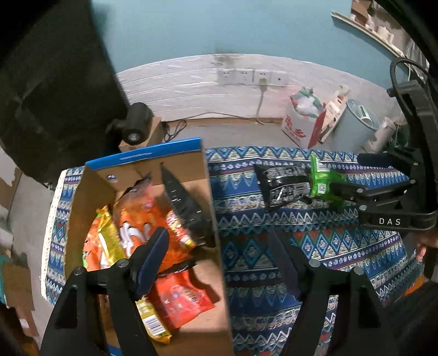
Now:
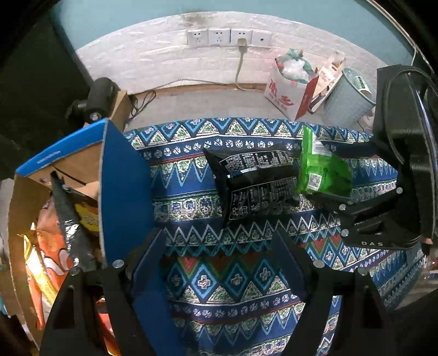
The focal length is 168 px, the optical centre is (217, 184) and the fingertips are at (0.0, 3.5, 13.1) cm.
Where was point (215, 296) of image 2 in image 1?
[260, 262]
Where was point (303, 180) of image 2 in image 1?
[314, 187]
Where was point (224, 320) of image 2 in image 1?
[266, 282]
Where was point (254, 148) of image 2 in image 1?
[282, 165]
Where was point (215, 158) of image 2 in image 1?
[261, 169]
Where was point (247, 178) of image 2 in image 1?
[280, 181]
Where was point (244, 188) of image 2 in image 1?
[279, 187]
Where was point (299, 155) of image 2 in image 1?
[310, 172]
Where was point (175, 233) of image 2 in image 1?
[231, 220]
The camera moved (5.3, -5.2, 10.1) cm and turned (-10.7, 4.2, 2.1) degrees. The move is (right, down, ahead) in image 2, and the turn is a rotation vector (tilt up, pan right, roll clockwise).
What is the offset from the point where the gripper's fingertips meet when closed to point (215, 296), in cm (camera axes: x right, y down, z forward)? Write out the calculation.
In image 1: (260, 262)
Lens distortion: too large to triangulate
Depth ≈ 15.7 cm
Right of the camera ≈ -0.2 cm
Down from the camera ≈ 12.5 cm
Offset = (right, down, depth) − fingertips = (-0.2, 12.5, 15.7) − (0.0, 3.5, 13.1) = (-0.2, 9.0, 2.6) cm
Is that point where the fingertips would close? no
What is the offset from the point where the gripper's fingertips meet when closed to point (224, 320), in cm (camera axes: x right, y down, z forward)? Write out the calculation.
In image 1: (266, 282)
Lens distortion: too large to triangulate
Depth ≈ 14.6 cm
Right of the camera ≈ 0.8 cm
Down from the camera ≈ 15.6 cm
Offset = (right, down, depth) − fingertips = (0.8, 15.6, 14.6) − (0.0, 3.5, 13.1) = (0.8, 12.1, 1.5) cm
Is that point where the fingertips would close? no
